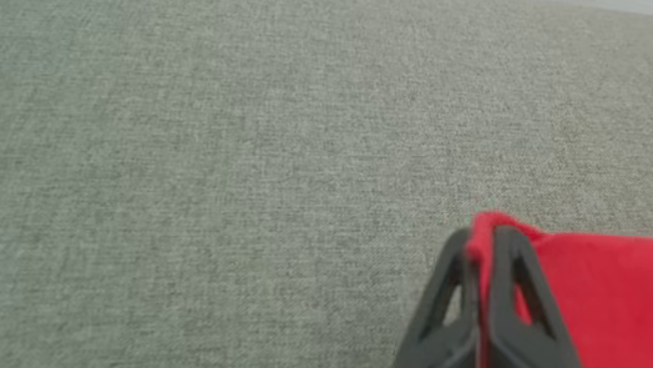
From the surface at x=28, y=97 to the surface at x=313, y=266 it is 9.6 cm.
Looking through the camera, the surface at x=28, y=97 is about 18.7 cm away.
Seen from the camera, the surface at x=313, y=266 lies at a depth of 14.7 cm.
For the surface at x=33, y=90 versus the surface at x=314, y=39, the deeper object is the surface at x=314, y=39.
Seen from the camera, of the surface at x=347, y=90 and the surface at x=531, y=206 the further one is the surface at x=347, y=90.
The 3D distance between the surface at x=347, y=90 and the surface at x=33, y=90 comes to 8.7 cm.
